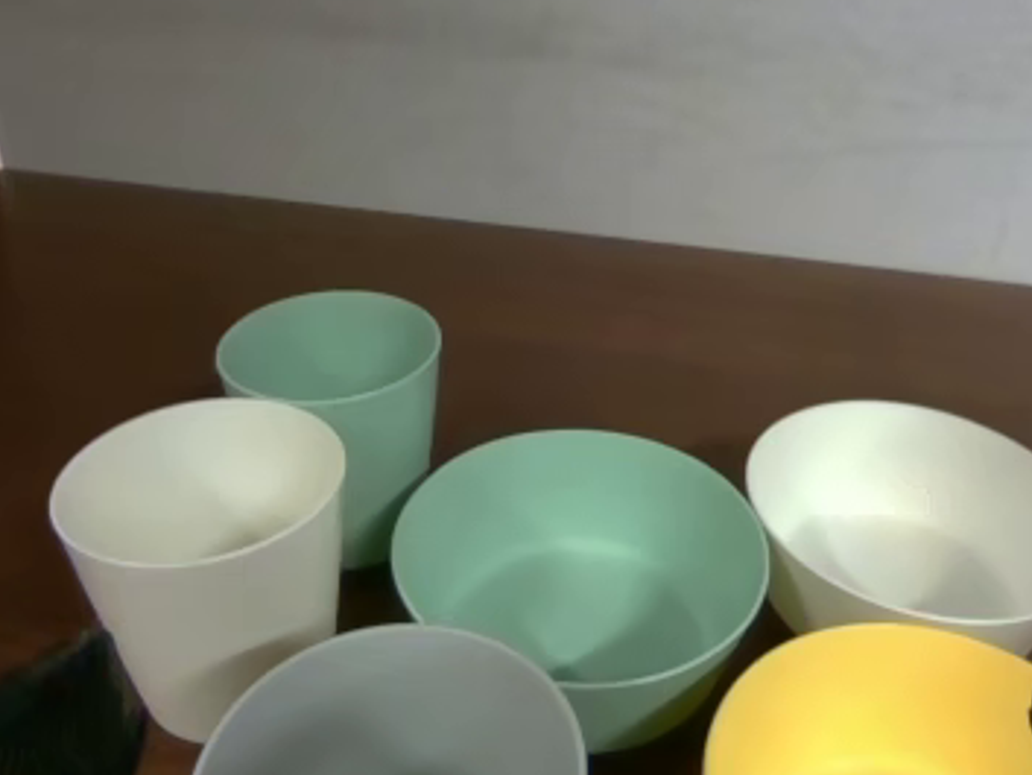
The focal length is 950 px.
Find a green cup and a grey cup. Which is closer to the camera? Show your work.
Green cup: pixel (331, 352), depth ≈ 37.0 cm
Grey cup: pixel (396, 753), depth ≈ 22.7 cm
Depths: 22.7 < 37.0
Closer to the camera: grey cup
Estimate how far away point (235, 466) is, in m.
0.305
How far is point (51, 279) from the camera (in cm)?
55.6
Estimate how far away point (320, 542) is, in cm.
26.5
